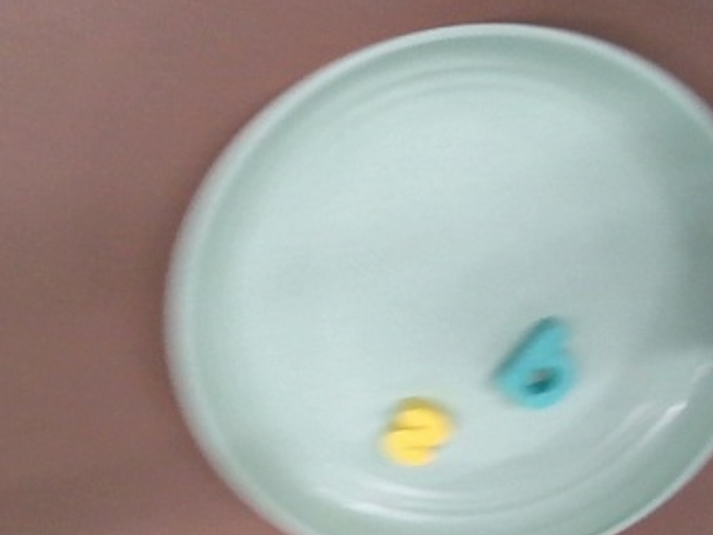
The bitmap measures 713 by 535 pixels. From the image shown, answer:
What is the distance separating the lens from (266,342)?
28.6 cm

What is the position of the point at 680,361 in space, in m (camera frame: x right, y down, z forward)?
(0.118, 0.034, 0.285)

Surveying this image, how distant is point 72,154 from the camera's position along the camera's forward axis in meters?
0.268

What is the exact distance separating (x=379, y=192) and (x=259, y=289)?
5.2 cm

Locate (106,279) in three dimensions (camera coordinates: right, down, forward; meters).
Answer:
(-0.083, 0.004, 0.283)

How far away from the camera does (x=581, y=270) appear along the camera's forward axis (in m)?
0.280

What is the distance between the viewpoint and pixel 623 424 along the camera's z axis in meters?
0.297

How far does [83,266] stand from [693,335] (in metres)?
0.212

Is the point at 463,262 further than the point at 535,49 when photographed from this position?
Yes

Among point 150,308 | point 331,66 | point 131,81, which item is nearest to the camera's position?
point 331,66

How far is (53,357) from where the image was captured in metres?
0.293

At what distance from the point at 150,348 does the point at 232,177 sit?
79 millimetres

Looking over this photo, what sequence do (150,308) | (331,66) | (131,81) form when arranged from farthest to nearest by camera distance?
(150,308) → (131,81) → (331,66)

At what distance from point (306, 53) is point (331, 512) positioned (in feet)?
0.531

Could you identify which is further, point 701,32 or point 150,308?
point 150,308

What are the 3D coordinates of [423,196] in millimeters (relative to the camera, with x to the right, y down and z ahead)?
(23, -23, 271)

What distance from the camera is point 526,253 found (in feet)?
0.912

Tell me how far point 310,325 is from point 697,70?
154mm

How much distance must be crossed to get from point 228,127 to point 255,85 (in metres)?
0.016

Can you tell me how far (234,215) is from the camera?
261 millimetres

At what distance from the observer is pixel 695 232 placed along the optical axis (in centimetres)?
26.8

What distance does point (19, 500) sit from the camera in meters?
0.314
